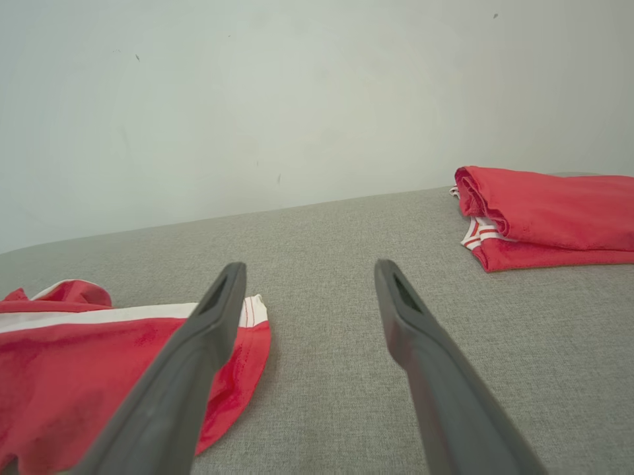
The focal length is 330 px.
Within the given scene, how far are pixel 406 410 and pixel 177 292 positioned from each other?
234 mm

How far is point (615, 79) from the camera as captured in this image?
0.504 meters

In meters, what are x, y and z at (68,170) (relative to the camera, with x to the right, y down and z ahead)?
(-0.507, -0.137, 0.666)

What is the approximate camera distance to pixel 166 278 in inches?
13.31

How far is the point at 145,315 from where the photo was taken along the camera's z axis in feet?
0.708

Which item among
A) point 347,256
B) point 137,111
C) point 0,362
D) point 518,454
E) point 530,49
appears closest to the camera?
point 518,454

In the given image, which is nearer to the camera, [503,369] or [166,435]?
[166,435]

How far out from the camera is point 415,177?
60.6cm

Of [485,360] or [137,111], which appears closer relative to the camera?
[485,360]

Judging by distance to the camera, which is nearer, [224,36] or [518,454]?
[518,454]

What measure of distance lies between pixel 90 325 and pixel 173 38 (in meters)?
0.519

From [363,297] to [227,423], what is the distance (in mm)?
135

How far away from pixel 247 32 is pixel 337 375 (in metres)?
0.541

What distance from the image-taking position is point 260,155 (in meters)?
0.616

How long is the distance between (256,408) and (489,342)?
0.518 ft

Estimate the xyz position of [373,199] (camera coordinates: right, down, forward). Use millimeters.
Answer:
(80, -53, 460)

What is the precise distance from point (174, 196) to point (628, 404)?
710 mm

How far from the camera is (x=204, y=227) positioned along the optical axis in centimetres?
45.3

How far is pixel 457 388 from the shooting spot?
6.3 cm

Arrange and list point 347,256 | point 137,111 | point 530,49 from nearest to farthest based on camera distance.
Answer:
point 347,256 → point 530,49 → point 137,111

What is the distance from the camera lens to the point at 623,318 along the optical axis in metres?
0.204

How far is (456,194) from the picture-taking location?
0.417 m

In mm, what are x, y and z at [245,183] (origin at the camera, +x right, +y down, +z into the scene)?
(-140, -106, 643)
